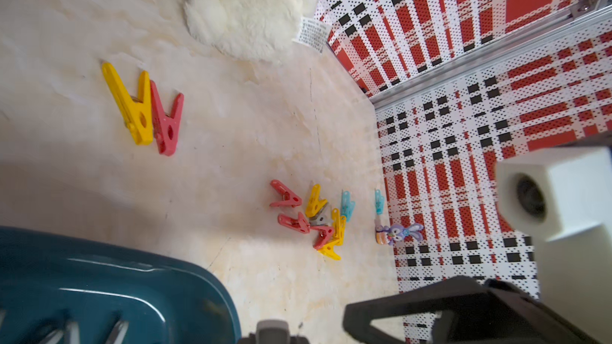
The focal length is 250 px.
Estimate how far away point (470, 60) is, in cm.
63.0
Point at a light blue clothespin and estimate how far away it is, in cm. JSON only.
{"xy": [348, 205], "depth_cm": 46.2}
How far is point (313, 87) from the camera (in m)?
0.450
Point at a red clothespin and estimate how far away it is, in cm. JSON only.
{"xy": [166, 123], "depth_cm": 20.1}
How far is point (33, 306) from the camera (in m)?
0.132
